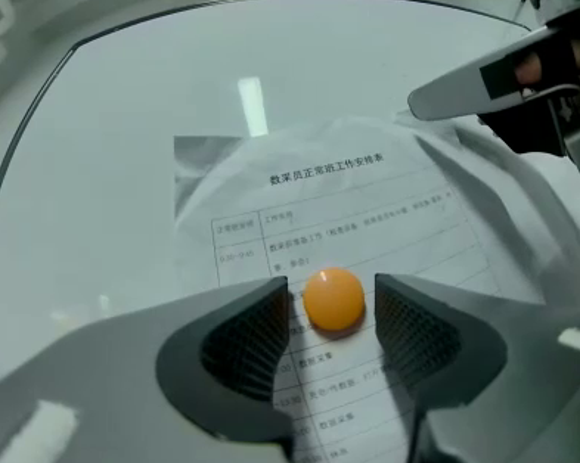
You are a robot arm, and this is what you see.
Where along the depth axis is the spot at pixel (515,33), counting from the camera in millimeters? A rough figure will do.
Approximately 228 millimetres.

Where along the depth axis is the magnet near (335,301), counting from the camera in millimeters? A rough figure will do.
Approximately 110 millimetres.

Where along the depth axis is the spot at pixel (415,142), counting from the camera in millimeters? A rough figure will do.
Approximately 140 millimetres.

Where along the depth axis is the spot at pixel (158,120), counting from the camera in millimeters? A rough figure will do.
Approximately 161 millimetres.

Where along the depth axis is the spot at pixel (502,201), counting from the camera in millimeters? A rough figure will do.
Approximately 122 millimetres.

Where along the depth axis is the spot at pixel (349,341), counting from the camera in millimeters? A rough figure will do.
Approximately 111 millimetres.

